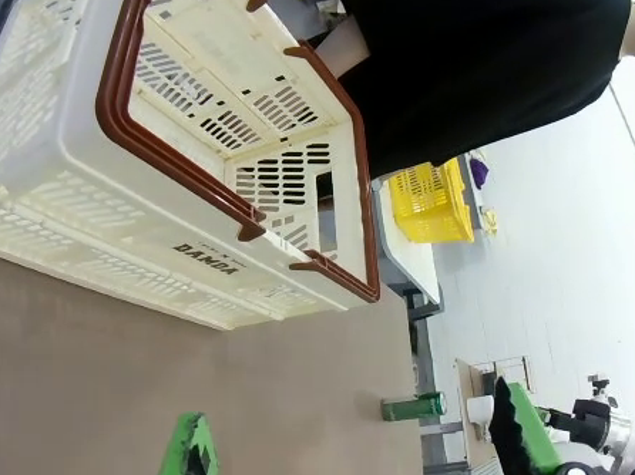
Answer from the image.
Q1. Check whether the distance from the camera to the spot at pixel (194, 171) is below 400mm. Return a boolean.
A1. true

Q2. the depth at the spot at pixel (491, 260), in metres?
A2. ~4.667m

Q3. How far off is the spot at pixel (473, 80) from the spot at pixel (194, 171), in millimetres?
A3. ~674mm

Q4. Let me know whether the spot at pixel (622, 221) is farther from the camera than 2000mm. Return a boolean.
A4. true

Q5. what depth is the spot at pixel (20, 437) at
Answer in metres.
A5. ~0.339m

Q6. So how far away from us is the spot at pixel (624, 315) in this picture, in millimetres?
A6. ~3878mm

